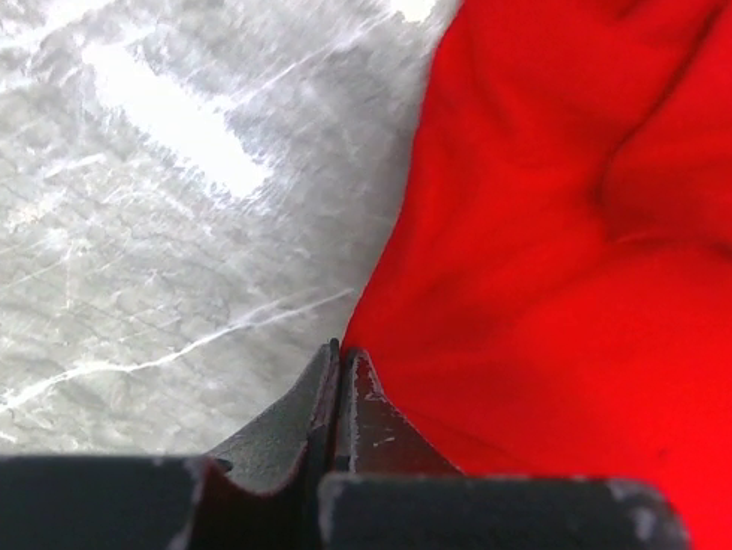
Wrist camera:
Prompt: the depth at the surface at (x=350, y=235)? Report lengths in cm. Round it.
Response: 19 centimeters

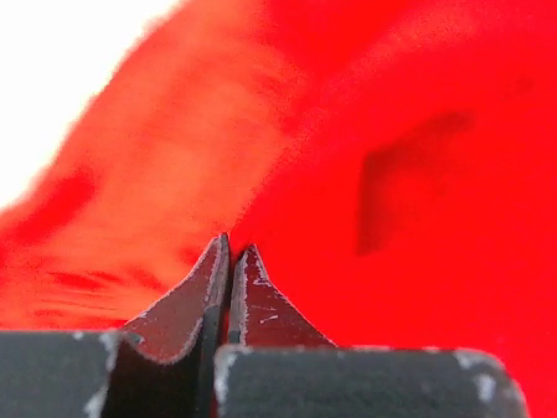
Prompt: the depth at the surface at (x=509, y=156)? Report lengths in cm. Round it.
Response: 23 centimeters

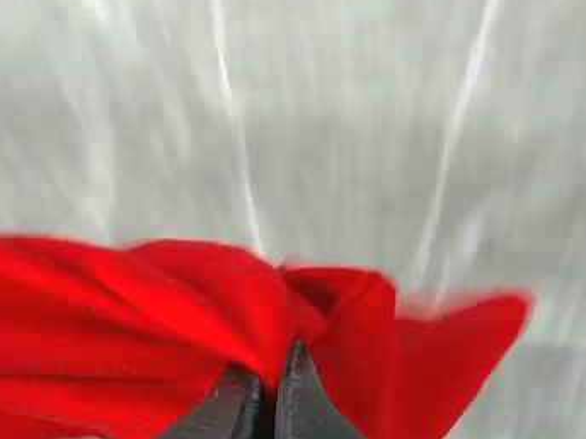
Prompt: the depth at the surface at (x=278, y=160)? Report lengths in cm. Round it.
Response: 47 centimeters

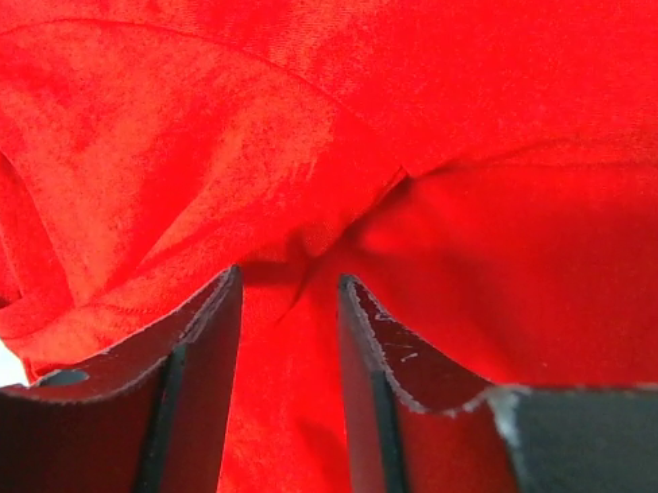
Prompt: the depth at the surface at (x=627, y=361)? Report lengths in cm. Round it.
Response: 14 centimeters

